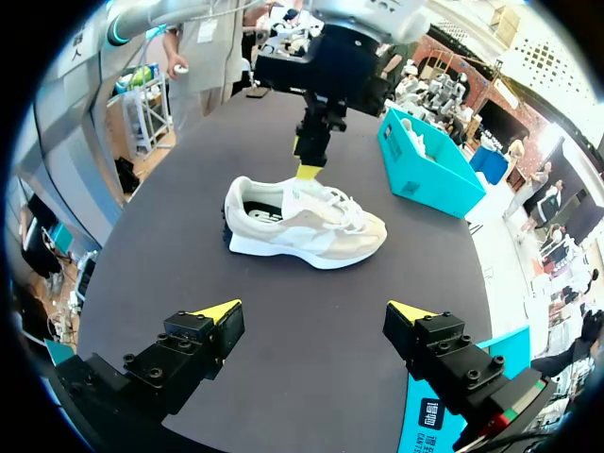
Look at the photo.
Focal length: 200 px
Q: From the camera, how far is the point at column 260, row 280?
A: 0.308 m
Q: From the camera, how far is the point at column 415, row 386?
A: 0.229 m
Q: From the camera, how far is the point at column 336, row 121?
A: 0.157 m
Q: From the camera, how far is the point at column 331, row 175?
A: 0.491 m
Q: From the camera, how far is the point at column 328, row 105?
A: 0.168 m
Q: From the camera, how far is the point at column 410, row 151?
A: 0.443 m
